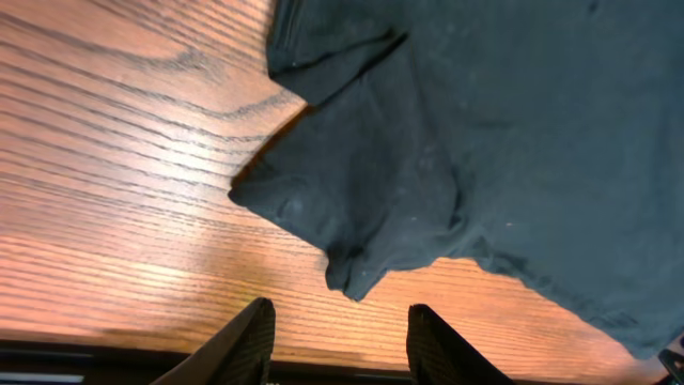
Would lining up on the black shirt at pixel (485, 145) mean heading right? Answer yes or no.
yes
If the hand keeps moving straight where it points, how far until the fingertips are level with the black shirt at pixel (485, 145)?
107 mm
